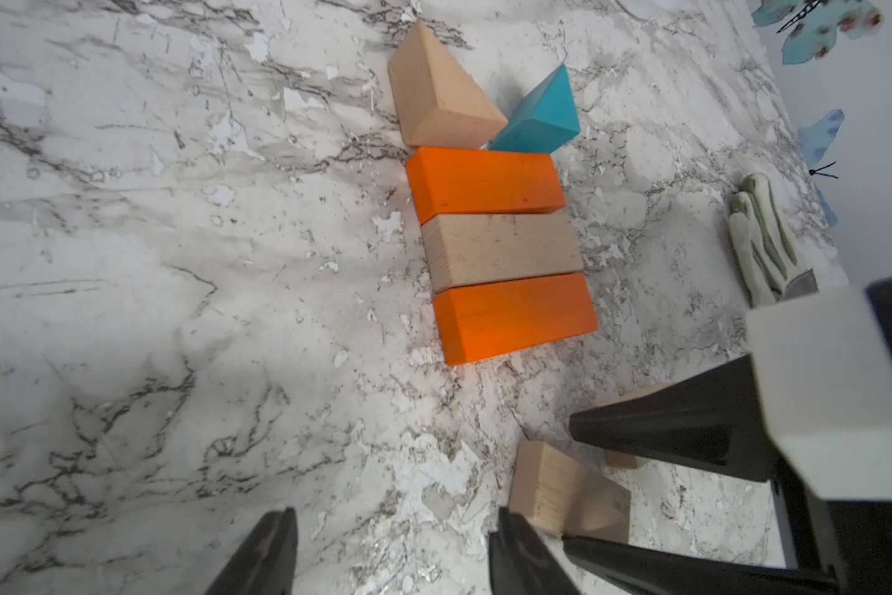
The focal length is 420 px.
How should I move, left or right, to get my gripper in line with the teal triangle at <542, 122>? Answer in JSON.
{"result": "right"}

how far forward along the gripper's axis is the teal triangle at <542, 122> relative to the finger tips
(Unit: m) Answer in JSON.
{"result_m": 0.155}

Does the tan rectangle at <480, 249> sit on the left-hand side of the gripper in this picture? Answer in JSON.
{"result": false}

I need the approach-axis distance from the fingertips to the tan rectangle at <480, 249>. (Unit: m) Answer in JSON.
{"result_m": 0.108}

